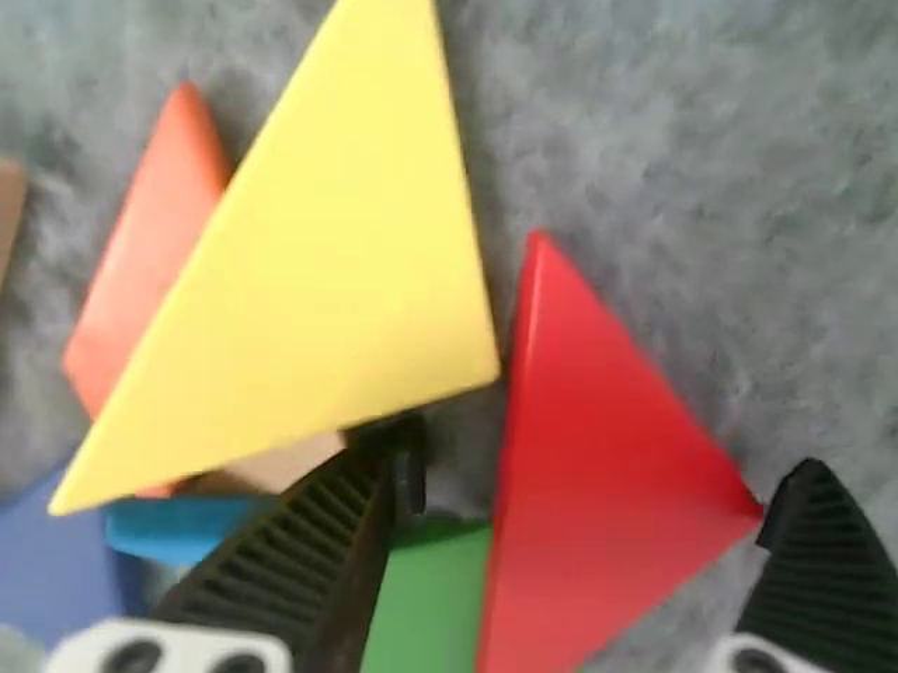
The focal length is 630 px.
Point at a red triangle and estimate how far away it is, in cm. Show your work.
Pixel: (582, 422)
Edges: (500, 451), (740, 477)
Apparent size = √((740 − 500)² + (477 − 451)²) = 241 px
Actual size ≈ 4.3 cm
Depth = focal length × actual size / apparent size = 630 × 4.3 / 241 = 11.2 cm
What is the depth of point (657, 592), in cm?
11.8
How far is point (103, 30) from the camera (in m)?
0.089
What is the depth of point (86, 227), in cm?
9.9
